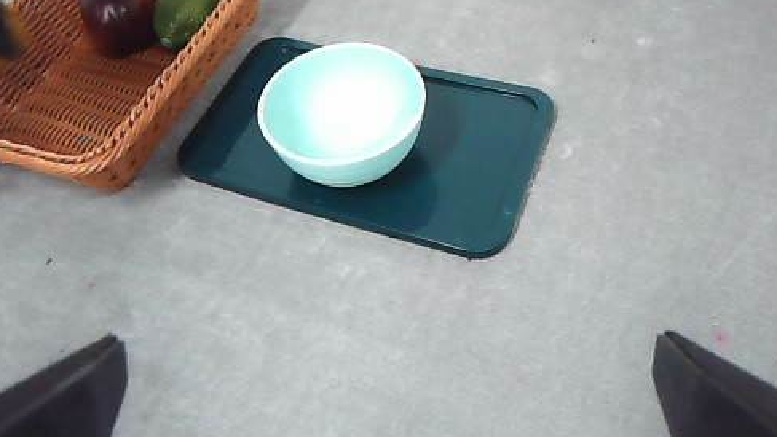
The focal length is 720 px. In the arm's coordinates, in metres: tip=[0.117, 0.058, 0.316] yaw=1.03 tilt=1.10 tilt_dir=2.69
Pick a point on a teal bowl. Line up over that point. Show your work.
Teal bowl: at (340, 112)
Spot straight below the gripper: below the image
Gap right in the image ~ -0.080 m
Gap up in the image ~ 0.350 m
Image right, in the arm's axes = (cos(yaw), sin(yaw)) = (cos(1.03), sin(1.03)) = (0.515, 0.857)
Image up, in the arm's axes = (-sin(yaw), cos(yaw)) = (-0.857, 0.515)
Move = gap right * image right + gap up * image up = -0.080 * (0.515, 0.857) + 0.350 * (-0.857, 0.515) = (-0.341, 0.112) m
Target = tip + move = (0.117, 0.058) + (-0.341, 0.112) = (-0.224, 0.170) m
Distance to move = sqrt((-0.341)**2 + 0.112**2) = 0.359 m
Already lined up (within 0.02 m)? 0.359 >= 0.02, so no
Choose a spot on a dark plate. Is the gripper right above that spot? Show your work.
Dark plate: at (481, 163)
Spot straight below the gripper: below the image
Gap right in the image ~ 0.023 m
Gap up in the image ~ 0.307 m
Image right, in the arm's axes = (cos(yaw), sin(yaw)) = (cos(1.03), sin(1.03)) = (0.515, 0.857)
Image up, in the arm's axes = (-sin(yaw), cos(yaw)) = (-0.857, 0.515)
Move = gap right * image right + gap up * image up = 0.023 * (0.515, 0.857) + 0.307 * (-0.857, 0.515) = (-0.251, 0.178) m
Target = tip + move = (0.117, 0.058) + (-0.251, 0.178) = (-0.134, 0.236) m
Distance to move = sqrt((-0.251)**2 + 0.178**2) = 0.308 m
Lined up (within 0.02 m)? 0.308 >= 0.02, so no
